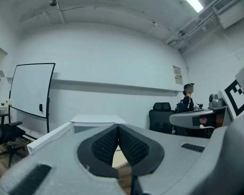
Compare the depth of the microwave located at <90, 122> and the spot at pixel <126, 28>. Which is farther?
the spot at pixel <126, 28>
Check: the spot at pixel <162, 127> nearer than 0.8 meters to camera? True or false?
false
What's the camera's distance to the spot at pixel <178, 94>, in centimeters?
180 centimeters
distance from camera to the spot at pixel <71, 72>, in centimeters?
103 centimeters
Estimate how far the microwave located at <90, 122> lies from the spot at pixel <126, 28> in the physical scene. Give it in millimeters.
2220 millimeters
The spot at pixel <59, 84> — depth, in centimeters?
108 centimeters
